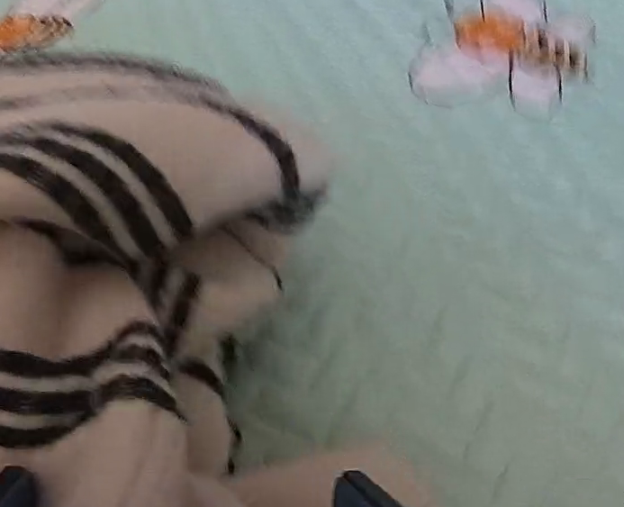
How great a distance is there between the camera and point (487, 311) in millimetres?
254

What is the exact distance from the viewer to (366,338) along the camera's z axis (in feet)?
0.831

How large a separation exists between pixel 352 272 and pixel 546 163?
11.2 centimetres

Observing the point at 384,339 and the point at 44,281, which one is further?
the point at 384,339

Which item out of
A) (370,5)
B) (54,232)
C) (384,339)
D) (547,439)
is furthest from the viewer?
(370,5)

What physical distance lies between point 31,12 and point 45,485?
536 mm

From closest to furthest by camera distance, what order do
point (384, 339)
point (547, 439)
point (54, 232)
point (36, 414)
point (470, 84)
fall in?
point (36, 414)
point (54, 232)
point (547, 439)
point (384, 339)
point (470, 84)

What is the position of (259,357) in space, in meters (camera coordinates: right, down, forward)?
(-0.020, 0.039, 0.253)

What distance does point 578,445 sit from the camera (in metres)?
0.210

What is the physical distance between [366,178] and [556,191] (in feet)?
0.292

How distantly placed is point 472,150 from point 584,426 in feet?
0.493

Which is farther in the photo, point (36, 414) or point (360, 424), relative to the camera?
point (360, 424)

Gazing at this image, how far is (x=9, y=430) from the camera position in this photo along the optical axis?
0.129 meters

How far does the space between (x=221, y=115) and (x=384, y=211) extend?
127 millimetres

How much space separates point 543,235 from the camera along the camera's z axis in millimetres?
276

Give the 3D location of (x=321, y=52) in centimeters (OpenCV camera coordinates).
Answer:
(0.9, -12.2, 40.1)

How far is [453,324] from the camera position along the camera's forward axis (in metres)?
0.252

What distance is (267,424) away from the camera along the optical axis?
9.12 inches

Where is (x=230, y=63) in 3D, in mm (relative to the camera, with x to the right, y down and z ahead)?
(-48, -119, 408)

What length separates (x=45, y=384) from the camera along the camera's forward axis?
136 millimetres

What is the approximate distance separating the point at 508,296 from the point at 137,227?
0.498 feet

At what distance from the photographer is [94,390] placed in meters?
0.141

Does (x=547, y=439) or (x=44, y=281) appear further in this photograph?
(x=547, y=439)
